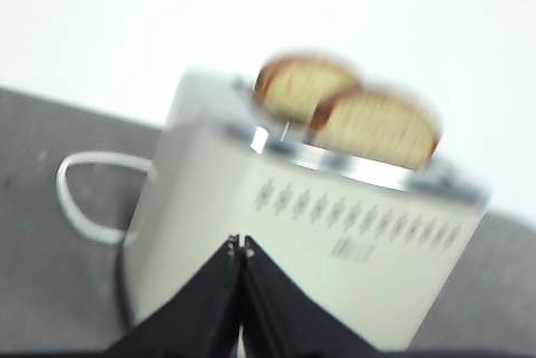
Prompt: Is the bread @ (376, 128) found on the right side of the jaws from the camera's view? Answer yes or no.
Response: Yes.

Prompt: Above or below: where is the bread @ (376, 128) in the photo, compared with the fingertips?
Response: Above.

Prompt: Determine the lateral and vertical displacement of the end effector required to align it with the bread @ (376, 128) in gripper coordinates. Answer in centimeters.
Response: Right: 9.8 cm, down: 4.3 cm.

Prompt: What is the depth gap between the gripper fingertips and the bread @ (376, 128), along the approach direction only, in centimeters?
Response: 23.5 cm.

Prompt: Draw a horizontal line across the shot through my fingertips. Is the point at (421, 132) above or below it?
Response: Above.

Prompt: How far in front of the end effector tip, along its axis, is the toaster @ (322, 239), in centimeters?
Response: 19.2 cm.

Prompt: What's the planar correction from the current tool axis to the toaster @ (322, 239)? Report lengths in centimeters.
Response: Right: 5.6 cm, down: 10.9 cm.

